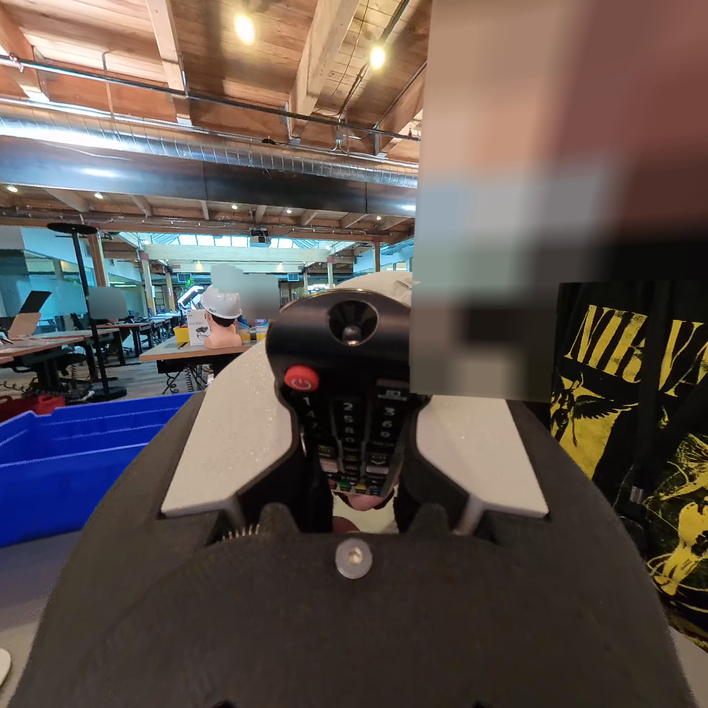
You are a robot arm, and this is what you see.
lens-to-spot at (x=231, y=401) distance (cm)	8.6
lens-to-spot at (x=352, y=155) distance (cm)	402.5
lens-to-spot at (x=624, y=483) distance (cm)	31.1
lens-to-spot at (x=111, y=174) distance (cm)	341.3
lens-to-spot at (x=219, y=128) distance (cm)	355.4
lens-to-spot at (x=123, y=461) distance (cm)	35.0
the spot at (x=309, y=472) depth value (cm)	11.7
distance between the spot at (x=309, y=472) and the spot at (x=352, y=155) (cm)	477.1
